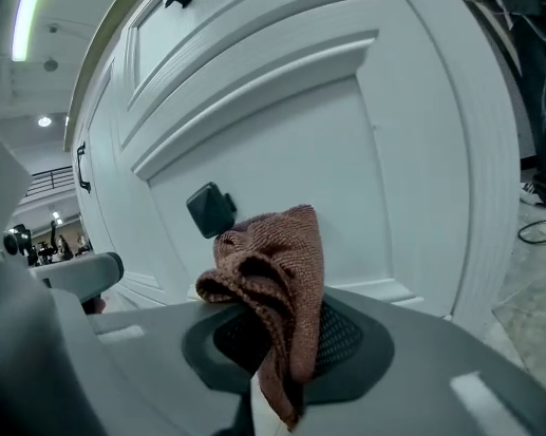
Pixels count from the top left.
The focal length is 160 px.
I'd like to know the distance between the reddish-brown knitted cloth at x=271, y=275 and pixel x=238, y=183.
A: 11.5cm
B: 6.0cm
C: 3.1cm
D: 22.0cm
B: 6.0cm
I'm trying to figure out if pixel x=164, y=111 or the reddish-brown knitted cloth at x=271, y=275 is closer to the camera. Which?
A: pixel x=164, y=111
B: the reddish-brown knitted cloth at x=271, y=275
B: the reddish-brown knitted cloth at x=271, y=275
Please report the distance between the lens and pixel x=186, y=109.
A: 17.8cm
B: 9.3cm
B: 9.3cm
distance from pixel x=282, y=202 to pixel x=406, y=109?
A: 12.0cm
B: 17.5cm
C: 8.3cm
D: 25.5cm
C: 8.3cm
